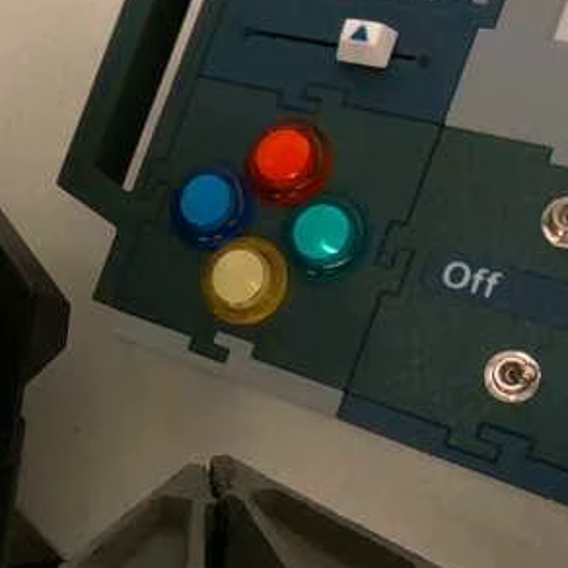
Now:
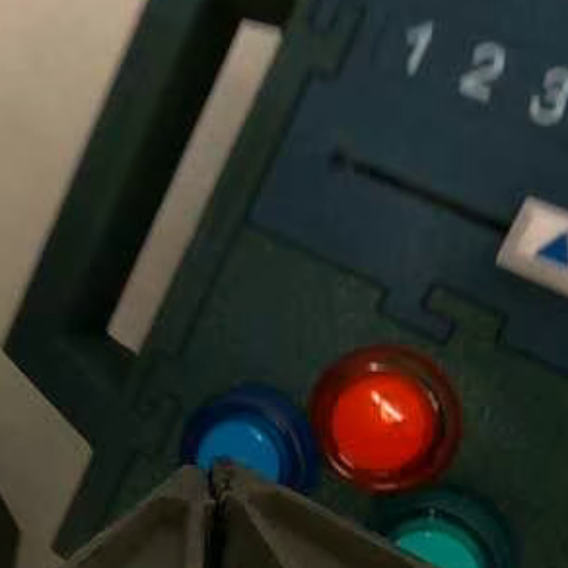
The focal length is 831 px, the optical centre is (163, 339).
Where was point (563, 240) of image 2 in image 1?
[362, 29]
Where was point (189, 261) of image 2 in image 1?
[168, 105]
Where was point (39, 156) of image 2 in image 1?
[69, 131]
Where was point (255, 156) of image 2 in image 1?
[202, 39]
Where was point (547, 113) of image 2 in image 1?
out of view
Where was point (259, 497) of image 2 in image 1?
on the gripper
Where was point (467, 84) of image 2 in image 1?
out of view
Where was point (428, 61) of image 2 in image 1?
out of view
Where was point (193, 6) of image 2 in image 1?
out of view
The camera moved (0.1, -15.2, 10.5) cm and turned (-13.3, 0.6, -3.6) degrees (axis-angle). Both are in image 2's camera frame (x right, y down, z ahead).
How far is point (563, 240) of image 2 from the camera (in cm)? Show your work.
In image 1: (362, 29)
Lens distortion: small
Without the rotation = (362, 29) rotated by (13.3, -0.6, 3.6) degrees = (405, -200)
Shift in y = -200 - 240 = -440 px
Pixels from centre = -200 - 339 = -539 px
Depth = (focal length * move down - pixels from centre * move ahead) / shift = (831 * (-15.2) - (-539) * 10.5) / (-440) = (-12631.2 - (-5659.5)) / (-440) = -6971.7 / (-440) = 15.8 cm
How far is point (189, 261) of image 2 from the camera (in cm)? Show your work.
In image 1: (168, 105)
Lens distortion: small
Without the rotation = (168, 105) rotated by (13.3, -0.6, 3.6) degrees = (182, -121)
Shift in y = -121 - 261 = -382 px
Pixels from centre = -121 - 339 = -460 px
Depth = (focal length * move down - pixels from centre * move ahead) / shift = (831 * (-15.2) - (-460) * 10.5) / (-382) = (-12631.2 - (-4830)) / (-382) = -7801.2 / (-382) = 20.4 cm
